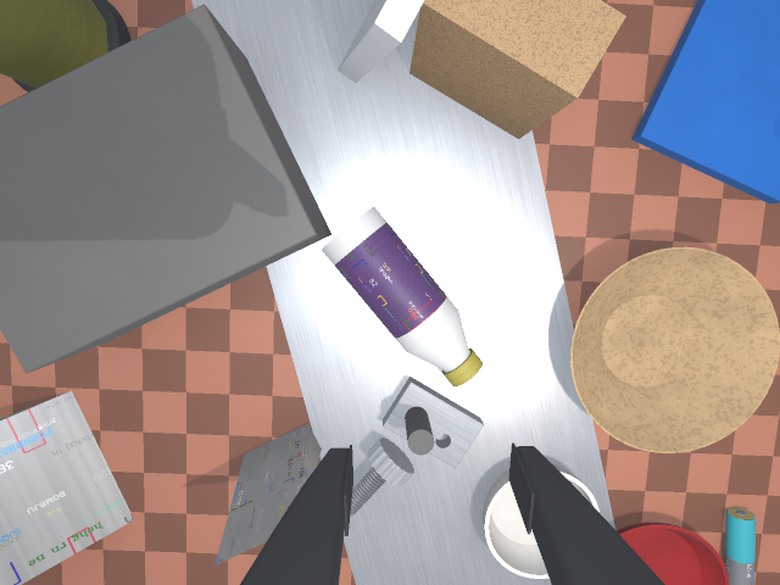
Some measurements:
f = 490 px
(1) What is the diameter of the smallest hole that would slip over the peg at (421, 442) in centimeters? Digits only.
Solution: 1.9
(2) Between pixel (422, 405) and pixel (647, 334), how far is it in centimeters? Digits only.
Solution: 19.5
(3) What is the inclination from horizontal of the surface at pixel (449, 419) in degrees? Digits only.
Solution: 0
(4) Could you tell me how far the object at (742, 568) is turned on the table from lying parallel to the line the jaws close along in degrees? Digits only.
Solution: 87
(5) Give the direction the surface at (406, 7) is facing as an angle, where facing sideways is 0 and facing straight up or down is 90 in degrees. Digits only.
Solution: 75
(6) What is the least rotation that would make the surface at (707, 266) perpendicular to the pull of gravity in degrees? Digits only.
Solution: 47
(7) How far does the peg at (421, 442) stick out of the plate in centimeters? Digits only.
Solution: 4.7
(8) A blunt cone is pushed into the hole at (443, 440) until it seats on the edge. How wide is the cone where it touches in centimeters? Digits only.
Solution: 1.3
